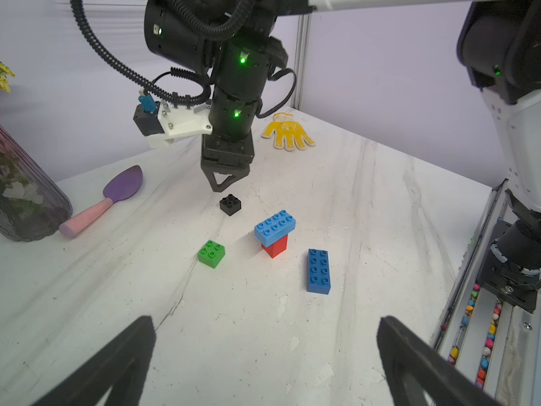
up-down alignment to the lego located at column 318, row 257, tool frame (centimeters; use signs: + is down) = 16
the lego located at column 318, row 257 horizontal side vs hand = right
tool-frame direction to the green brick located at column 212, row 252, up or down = down
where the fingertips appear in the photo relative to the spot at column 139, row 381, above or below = above
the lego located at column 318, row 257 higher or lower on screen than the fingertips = higher
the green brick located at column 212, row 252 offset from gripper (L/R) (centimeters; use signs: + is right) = -10
